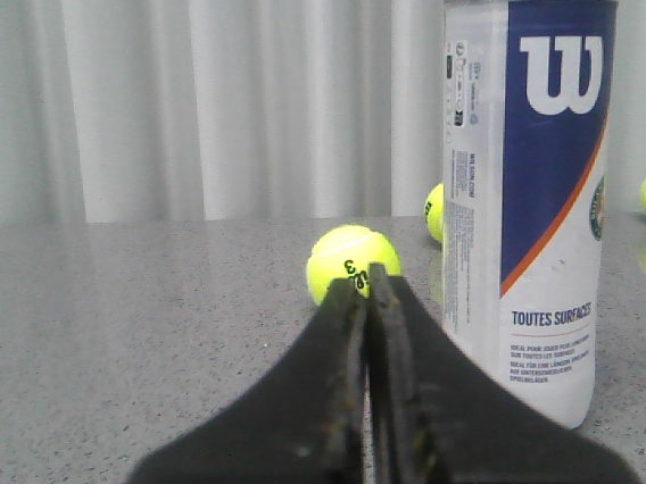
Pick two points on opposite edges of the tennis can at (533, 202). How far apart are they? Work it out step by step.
True size ~ 7.1 cm
Opposite edges: (443, 197), (603, 207)
Apparent size = sqrt((603 - 443)**2 + (207 - 197)**2) = 160 px
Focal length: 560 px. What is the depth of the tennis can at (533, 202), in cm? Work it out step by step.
Depth = focal length * true size / apparent size = 560 * 7.1 / 160 = 24.9 cm
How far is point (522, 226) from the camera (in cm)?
24.1
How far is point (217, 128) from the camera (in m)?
0.641
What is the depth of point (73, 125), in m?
0.650
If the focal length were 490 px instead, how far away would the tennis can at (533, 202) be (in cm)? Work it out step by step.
Depth = focal length * true size / apparent size = 490 * 7.1 / 160 = 21.7 cm
